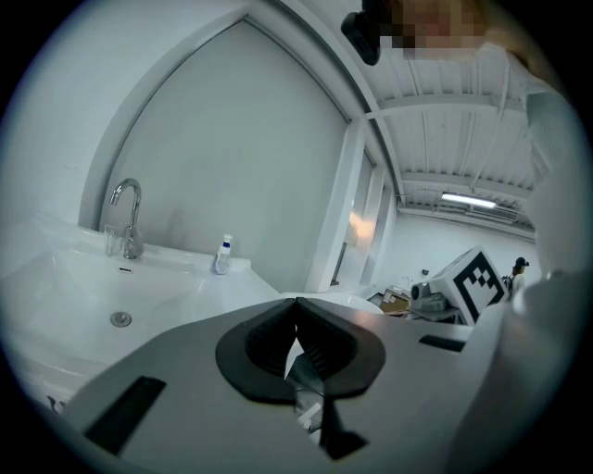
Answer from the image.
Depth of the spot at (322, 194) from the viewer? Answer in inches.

47.7 in

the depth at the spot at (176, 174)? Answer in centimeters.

49.2 cm

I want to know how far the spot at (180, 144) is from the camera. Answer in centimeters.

46.6 cm

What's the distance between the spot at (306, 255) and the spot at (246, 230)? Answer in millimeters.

607 mm

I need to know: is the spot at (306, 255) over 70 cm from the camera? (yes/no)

Yes

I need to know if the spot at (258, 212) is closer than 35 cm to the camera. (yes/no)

No

